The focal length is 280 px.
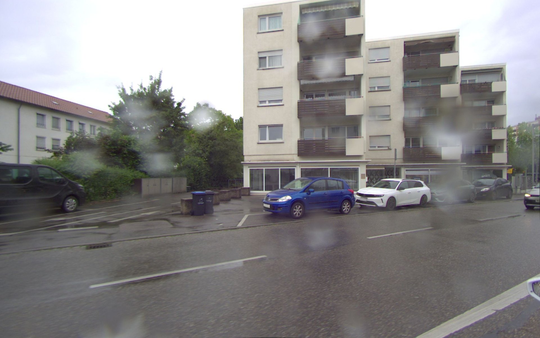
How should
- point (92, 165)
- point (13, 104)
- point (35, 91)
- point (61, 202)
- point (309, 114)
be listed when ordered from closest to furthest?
1. point (61, 202)
2. point (92, 165)
3. point (309, 114)
4. point (13, 104)
5. point (35, 91)

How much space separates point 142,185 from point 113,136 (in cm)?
353

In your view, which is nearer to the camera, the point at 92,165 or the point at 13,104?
the point at 92,165

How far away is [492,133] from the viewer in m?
33.5

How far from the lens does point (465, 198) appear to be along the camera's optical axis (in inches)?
690

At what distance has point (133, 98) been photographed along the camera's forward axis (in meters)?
21.8

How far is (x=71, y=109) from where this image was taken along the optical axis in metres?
36.4

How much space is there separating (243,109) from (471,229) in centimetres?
1719

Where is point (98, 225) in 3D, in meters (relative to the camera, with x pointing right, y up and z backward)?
(-9.96, -3.00, -15.93)

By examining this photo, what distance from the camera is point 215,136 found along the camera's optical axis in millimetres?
32118

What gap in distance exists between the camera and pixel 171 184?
71.4ft

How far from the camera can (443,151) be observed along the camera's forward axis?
25.5 metres

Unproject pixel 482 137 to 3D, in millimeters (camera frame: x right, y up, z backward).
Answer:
(26811, 4061, -35244)

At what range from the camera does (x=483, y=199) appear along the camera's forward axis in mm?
17697

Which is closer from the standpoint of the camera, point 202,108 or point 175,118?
point 175,118

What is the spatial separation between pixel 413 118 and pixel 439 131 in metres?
3.61

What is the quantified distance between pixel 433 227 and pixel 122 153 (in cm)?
1801

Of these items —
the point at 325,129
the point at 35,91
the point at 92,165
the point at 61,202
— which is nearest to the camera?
the point at 61,202

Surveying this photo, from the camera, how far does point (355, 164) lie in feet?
65.4

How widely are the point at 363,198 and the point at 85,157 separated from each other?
1437 centimetres

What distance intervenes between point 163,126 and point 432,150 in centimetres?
2400

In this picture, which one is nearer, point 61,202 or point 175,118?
point 61,202

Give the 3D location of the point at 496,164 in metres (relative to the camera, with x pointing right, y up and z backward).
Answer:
(26.93, 0.73, -33.23)
